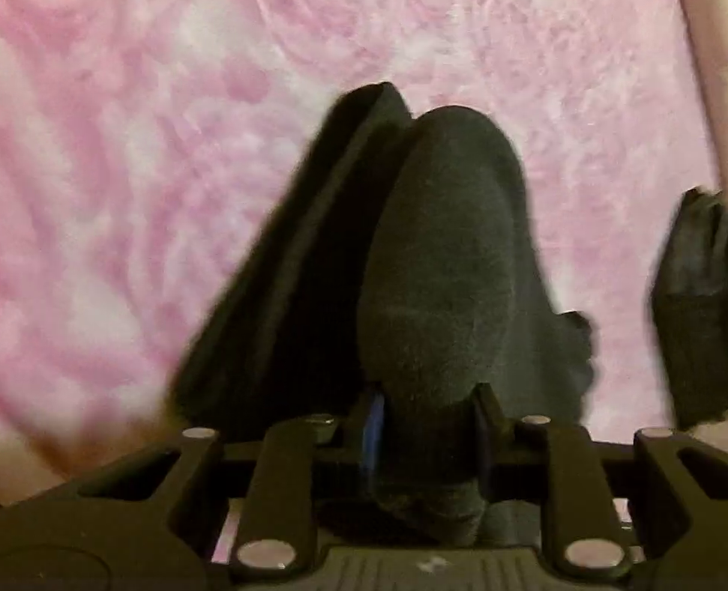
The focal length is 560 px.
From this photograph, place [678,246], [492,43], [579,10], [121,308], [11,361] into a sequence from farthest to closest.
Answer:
[678,246] > [579,10] > [492,43] > [121,308] > [11,361]

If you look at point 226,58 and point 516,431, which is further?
point 226,58

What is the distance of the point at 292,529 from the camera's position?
72 mm

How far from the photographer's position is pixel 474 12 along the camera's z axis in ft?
1.124

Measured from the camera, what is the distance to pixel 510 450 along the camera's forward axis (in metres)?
0.102

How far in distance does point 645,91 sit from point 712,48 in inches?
15.54

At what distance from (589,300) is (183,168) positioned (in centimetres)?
46.1

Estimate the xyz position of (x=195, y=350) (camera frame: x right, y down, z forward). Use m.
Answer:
(-0.066, 0.021, 0.211)

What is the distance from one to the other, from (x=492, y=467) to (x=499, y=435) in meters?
0.010

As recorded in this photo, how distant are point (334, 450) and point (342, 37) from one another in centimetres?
21.6

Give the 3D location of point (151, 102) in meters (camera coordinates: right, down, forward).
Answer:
(-0.079, -0.068, 0.186)

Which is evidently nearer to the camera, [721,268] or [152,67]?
[152,67]

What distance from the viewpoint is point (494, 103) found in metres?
0.371

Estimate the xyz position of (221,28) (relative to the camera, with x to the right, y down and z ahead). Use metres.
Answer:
(-0.060, -0.105, 0.202)

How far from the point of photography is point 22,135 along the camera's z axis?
15.1cm

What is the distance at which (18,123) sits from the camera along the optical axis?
0.149 meters

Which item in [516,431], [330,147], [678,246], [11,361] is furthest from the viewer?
[678,246]

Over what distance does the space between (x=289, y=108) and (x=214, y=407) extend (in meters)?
0.129

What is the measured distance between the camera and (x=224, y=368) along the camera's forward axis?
8.37 inches

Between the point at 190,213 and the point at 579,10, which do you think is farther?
the point at 579,10

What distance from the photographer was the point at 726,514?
0.060 meters

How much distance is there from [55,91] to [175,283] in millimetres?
83

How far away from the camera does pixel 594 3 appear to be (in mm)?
497
